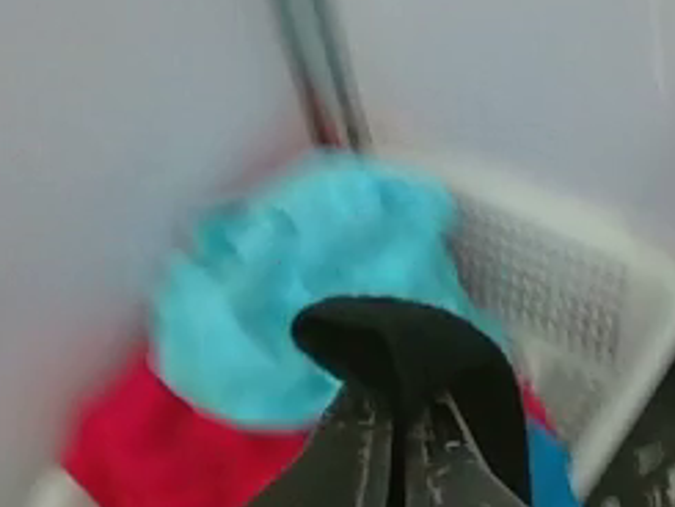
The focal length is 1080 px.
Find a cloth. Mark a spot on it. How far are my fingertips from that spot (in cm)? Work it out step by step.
Where the fingertips would meet: at (403, 414), depth: about 14.9 cm
Cloth: at (348, 224), depth: about 65.8 cm
Ahead = object depth - fingertip depth = 65.8 - 14.9 = 50.9 cm
Right of the fingertips: about -4.0 cm
Down from the fingertips: about -5.0 cm
Straight-line distance = sqrt(ahead^2 + right^2 + down^2) = sqrt(50.9^2 + (-4.0)^2 + (-5.0)^2) = 51.3 cm
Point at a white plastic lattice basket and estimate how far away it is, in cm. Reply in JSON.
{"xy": [593, 304], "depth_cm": 68.4}
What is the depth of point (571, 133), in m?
0.642
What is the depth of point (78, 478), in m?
0.626
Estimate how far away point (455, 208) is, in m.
0.727
